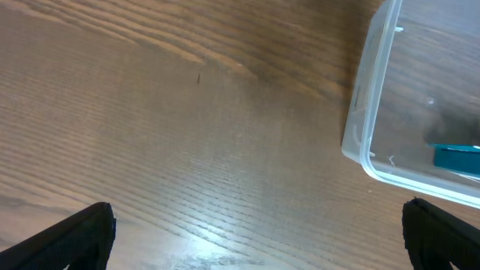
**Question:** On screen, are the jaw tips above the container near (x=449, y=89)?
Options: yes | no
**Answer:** no

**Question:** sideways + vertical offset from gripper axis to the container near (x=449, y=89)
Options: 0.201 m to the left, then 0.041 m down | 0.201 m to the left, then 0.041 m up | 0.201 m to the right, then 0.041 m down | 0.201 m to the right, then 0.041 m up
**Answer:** 0.201 m to the right, then 0.041 m down

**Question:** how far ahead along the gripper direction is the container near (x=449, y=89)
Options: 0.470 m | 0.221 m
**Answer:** 0.221 m

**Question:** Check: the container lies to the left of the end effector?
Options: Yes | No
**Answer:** No

